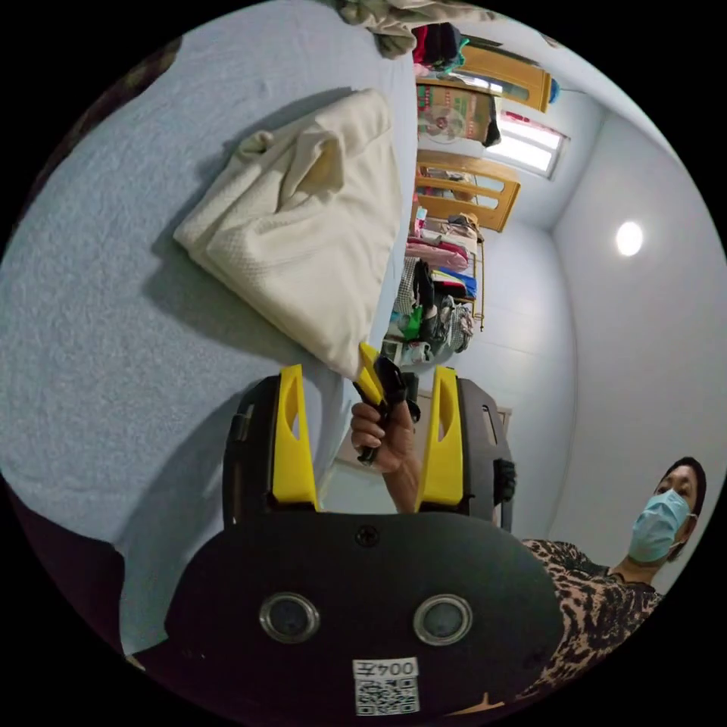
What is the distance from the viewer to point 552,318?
2.392 meters

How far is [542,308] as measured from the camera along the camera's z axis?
2.447 meters

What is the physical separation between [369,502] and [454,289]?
2.731 metres

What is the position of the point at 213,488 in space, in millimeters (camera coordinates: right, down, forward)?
(-116, 91, 125)

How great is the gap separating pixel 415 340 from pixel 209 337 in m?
2.283

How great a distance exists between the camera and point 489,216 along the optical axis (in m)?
2.639

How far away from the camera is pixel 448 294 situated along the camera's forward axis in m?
2.237

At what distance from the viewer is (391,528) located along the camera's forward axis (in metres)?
0.047

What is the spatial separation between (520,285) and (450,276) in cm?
147.5

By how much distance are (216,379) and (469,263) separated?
3179mm

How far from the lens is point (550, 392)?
2.237 metres

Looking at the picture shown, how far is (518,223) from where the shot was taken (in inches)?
109.23

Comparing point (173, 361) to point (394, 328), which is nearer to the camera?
point (173, 361)

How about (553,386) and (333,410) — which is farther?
(553,386)

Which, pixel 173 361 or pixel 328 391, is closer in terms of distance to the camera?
pixel 173 361

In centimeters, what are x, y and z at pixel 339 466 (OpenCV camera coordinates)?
(-31.0, 118.6, 248.1)

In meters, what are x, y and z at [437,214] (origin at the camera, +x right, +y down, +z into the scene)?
(1.233, -2.634, 2.939)

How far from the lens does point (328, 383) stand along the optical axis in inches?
12.55

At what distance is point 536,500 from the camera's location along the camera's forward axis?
2007mm

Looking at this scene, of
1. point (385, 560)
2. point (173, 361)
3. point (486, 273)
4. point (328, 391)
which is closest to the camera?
point (385, 560)

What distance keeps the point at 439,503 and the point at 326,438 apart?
33.9 centimetres

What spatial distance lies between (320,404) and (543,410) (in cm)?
313.6

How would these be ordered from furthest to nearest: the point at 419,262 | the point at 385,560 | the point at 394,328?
the point at 394,328
the point at 419,262
the point at 385,560
